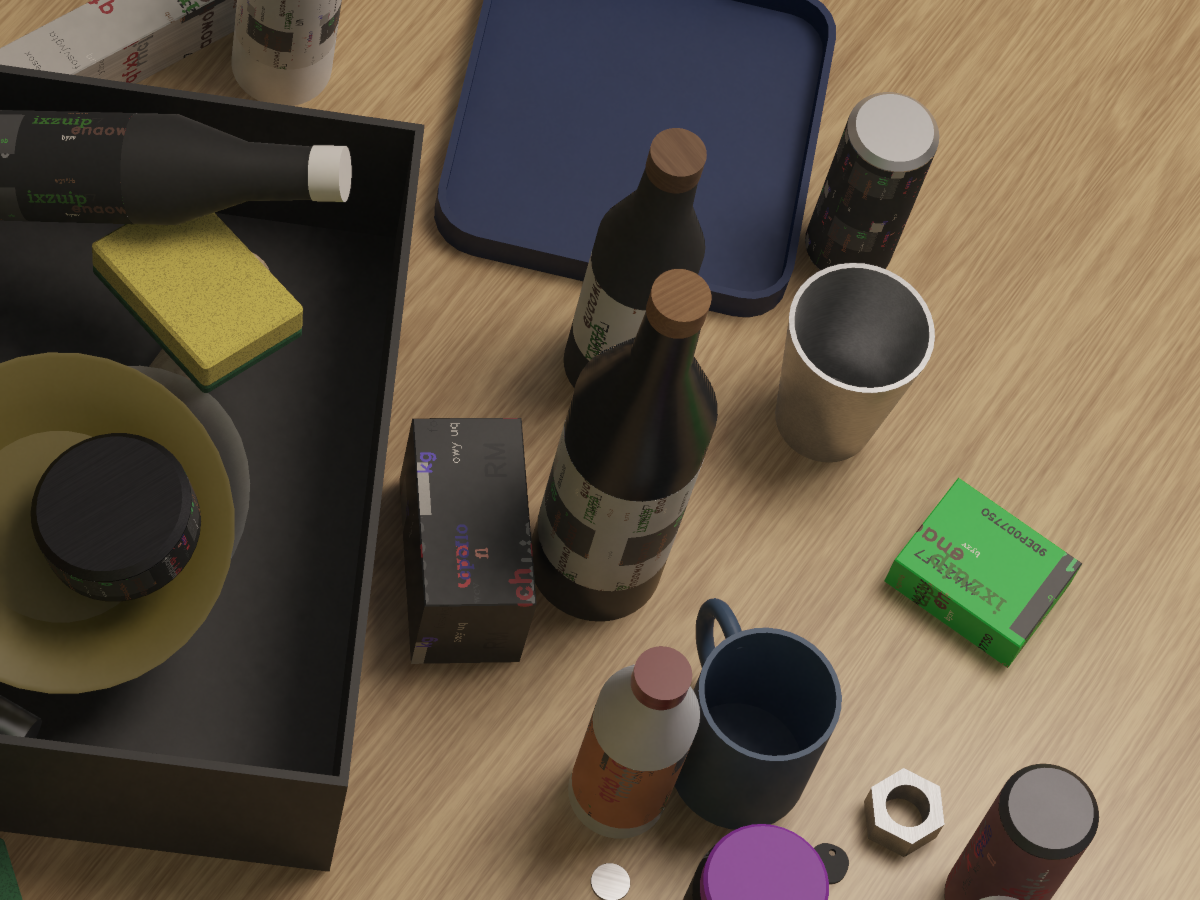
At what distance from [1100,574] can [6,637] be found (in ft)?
2.059

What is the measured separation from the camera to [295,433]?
2085 mm

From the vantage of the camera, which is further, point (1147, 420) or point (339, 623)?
point (1147, 420)

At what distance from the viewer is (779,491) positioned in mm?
2115

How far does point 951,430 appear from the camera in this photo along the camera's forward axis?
7.054ft

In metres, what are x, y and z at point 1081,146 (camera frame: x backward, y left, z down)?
(-2.256, -0.295, -0.186)

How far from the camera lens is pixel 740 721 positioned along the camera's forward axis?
2040 mm

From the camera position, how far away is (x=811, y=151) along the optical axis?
2.199 m

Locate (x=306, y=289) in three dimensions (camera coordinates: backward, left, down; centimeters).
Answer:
(-212.9, 16.9, -9.3)

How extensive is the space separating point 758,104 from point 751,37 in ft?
0.159

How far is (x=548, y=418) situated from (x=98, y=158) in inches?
12.25

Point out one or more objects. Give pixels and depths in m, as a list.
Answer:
- tray (600, 113): 2.213 m

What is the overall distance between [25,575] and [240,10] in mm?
381

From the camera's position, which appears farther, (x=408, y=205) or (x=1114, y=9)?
(x=1114, y=9)

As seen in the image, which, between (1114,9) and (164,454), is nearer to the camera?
(164,454)

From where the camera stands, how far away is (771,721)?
2.043m

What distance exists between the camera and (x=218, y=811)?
6.255 ft

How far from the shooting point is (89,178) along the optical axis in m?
1.973
